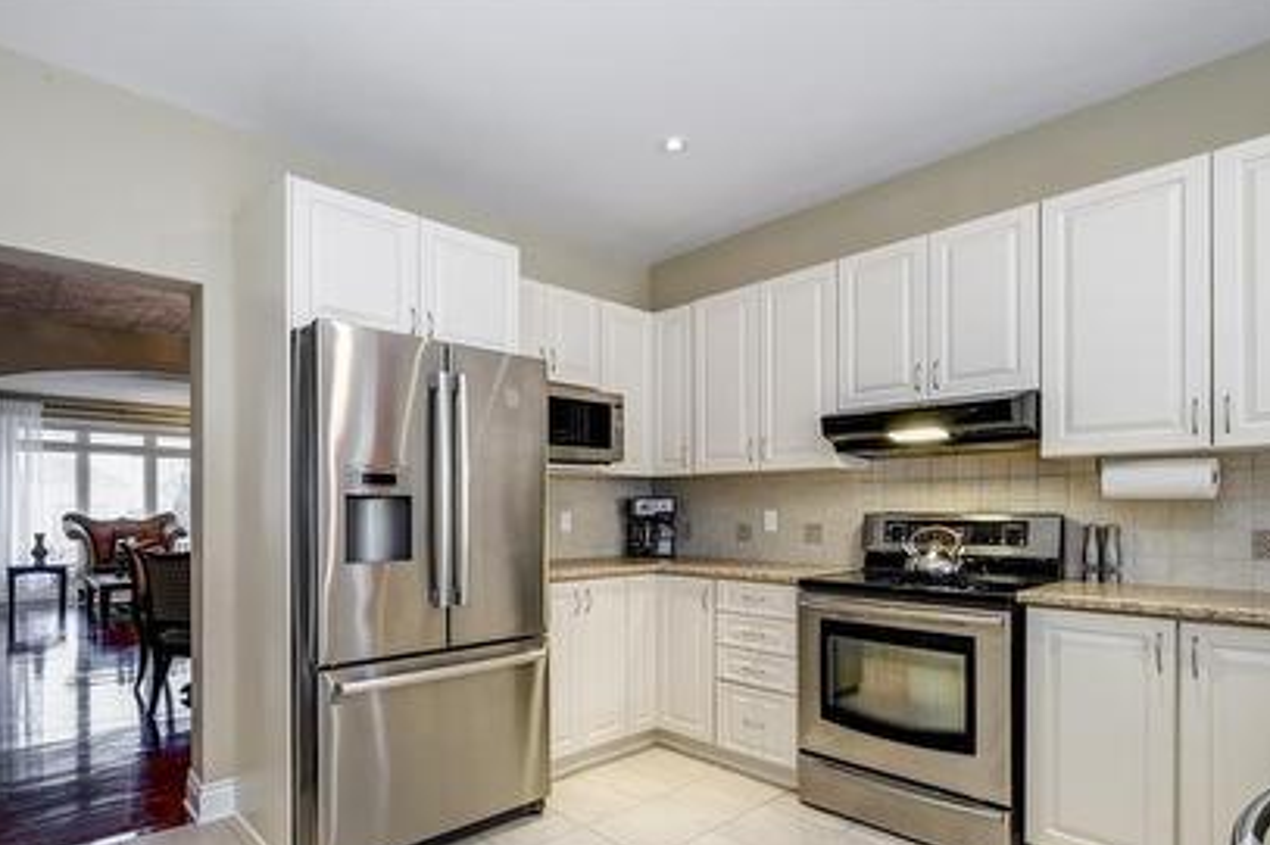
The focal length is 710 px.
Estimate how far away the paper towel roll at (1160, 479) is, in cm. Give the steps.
Opposite edges: (1099, 480), (1220, 478)
Physical span: about 40.5 cm
Apparent span = sqrt((1220 - 1099)^2 + (480 - 478)^2) = 121 px
Depth = focal length * physical span / apparent span = 710 * 40.5 / 121 = 237.6 cm
